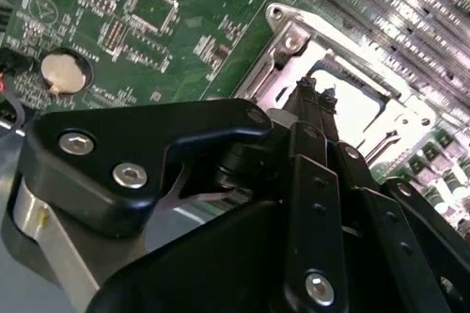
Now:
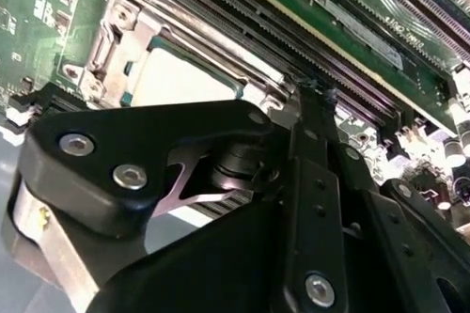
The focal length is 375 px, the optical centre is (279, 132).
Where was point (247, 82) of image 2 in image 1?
[390, 97]
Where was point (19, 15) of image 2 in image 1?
[177, 53]
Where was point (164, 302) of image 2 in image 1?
on the gripper
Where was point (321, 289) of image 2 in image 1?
on the gripper
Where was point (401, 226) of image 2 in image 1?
on the gripper
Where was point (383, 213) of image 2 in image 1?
on the gripper
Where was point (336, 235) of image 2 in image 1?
on the gripper
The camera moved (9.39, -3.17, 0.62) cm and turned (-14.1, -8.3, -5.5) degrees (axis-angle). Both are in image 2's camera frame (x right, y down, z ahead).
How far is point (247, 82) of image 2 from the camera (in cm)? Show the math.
Same point in image 1: (390, 97)
Lens distortion: small
With the camera's turn undone = (390, 97) rotated by (14.1, 8.3, 5.5) degrees = (468, 10)
Shift in x = 468 - 247 = 221 px
Pixels from centre = 468 - 279 = 189 px
Depth = (focal length * move right - pixels from centre * move ahead) / shift = (375 * 9.39 - 189 * 0.62) / 221 = (3521.25 - 117.18) / 221 = 3404.07 / 221 = 15.4 cm
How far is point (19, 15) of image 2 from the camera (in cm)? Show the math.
Same point in image 1: (177, 53)
Lens distortion: small
With the camera's turn undone = (177, 53) rotated by (14.1, 8.3, 5.5) degrees = (240, -55)
Shift in x = 240 - 19 = 221 px
Pixels from centre = 240 - 279 = -39 px
Depth = (focal length * move right - pixels from centre * move ahead) / shift = (375 * 9.39 - (-39) * 0.62) / 221 = (3521.25 - (-24.18)) / 221 = 3545.43 / 221 = 16.0 cm
